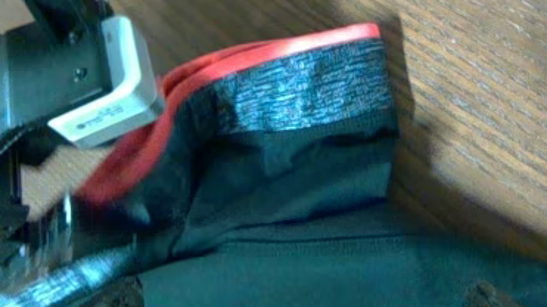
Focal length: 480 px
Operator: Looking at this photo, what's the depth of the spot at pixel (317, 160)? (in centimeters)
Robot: 24.4 cm
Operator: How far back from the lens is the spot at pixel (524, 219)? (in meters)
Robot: 0.238 m
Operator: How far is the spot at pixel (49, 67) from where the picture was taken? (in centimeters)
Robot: 18.8 cm
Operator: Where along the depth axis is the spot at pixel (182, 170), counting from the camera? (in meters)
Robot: 0.264 m
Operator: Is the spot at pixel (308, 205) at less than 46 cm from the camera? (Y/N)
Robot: Y
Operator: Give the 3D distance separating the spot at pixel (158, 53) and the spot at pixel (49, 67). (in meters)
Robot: 0.134 m
